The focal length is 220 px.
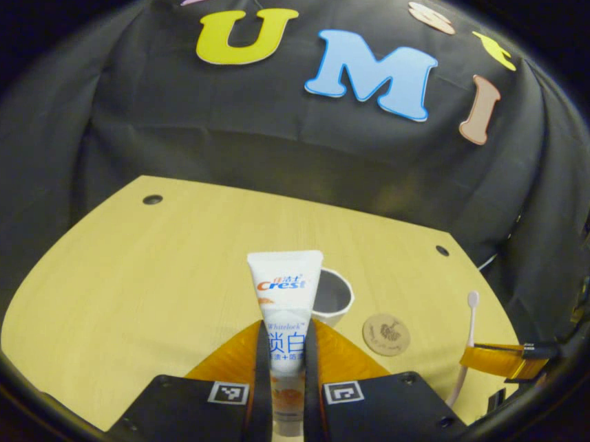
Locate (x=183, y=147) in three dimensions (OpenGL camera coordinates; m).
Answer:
(-0.374, 0.291, -0.645)

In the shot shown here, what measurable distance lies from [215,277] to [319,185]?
0.47 m

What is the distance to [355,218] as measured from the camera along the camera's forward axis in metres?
0.66

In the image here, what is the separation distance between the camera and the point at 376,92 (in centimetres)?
52.3

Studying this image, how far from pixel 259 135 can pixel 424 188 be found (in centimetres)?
57.9

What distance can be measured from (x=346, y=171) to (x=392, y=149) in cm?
17.1

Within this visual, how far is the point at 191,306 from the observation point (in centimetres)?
29.3

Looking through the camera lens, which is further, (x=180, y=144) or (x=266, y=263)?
(x=180, y=144)

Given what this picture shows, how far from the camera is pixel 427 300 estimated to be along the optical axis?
0.40m

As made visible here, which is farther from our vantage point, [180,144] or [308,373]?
[180,144]

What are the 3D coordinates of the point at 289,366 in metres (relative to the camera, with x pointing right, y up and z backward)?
(-0.002, -0.096, -0.103)

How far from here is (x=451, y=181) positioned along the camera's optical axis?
2.063ft

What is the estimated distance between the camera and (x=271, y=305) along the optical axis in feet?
0.38

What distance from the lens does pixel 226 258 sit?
404mm

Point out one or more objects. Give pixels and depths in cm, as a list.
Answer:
- counter [121, 290]: 27.2 cm

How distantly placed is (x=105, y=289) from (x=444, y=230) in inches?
41.38

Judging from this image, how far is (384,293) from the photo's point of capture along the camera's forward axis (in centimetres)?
40.3
